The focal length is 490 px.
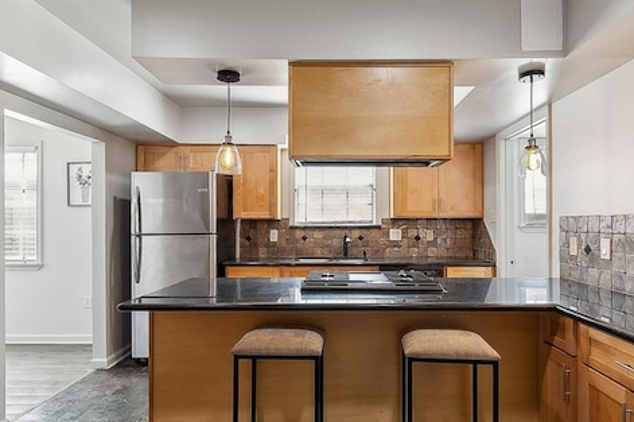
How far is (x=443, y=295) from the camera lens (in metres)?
2.43

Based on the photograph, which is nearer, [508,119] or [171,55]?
[171,55]

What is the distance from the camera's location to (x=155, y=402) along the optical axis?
2366 mm

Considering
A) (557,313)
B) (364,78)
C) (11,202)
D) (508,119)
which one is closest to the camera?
(557,313)

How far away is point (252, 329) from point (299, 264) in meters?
2.19

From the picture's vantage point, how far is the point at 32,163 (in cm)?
507

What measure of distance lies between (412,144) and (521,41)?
27.5 inches

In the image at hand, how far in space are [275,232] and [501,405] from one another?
3187 mm

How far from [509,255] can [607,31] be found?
2667mm

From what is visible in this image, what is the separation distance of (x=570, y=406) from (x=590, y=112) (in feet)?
5.58

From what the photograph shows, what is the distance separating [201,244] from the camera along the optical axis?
4197 millimetres

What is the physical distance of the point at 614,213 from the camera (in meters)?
2.70

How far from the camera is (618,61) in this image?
259 centimetres

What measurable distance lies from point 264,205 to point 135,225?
4.26 feet

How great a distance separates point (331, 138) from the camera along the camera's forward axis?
265cm

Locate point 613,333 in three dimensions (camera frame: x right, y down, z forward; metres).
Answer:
(1.03, 0.43, 1.79)

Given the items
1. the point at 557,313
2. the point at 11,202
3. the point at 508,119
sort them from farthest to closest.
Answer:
1. the point at 11,202
2. the point at 508,119
3. the point at 557,313

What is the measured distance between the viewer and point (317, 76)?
2596 mm

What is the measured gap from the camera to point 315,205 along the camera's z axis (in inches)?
210

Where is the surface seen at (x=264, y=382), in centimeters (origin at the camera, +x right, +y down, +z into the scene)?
(-26, 84, 239)

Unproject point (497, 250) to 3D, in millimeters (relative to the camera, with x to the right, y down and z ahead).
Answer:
(1662, 367, 4710)

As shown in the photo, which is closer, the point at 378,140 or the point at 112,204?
the point at 378,140

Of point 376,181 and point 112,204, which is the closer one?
point 112,204
